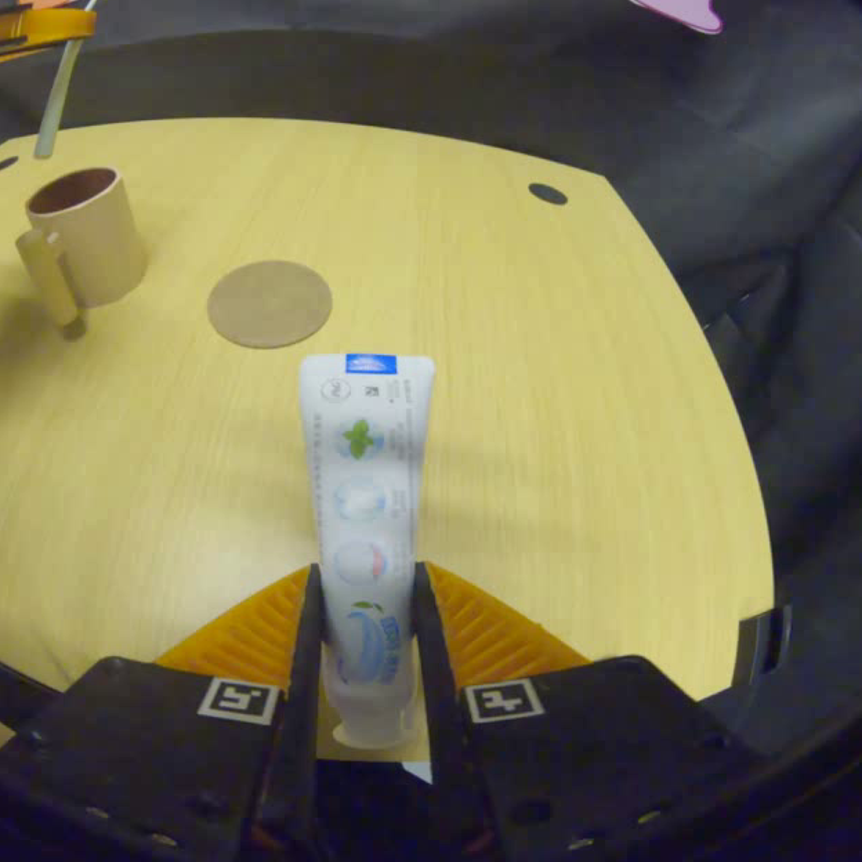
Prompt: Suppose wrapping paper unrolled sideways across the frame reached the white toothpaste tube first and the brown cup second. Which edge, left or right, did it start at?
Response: Right

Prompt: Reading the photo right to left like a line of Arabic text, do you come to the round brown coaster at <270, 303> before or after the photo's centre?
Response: After

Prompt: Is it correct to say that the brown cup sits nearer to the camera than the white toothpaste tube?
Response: No

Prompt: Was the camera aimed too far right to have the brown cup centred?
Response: Yes

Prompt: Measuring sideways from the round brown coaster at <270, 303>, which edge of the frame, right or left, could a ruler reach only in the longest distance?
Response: Right

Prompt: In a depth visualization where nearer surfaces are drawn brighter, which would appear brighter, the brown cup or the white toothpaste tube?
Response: The white toothpaste tube

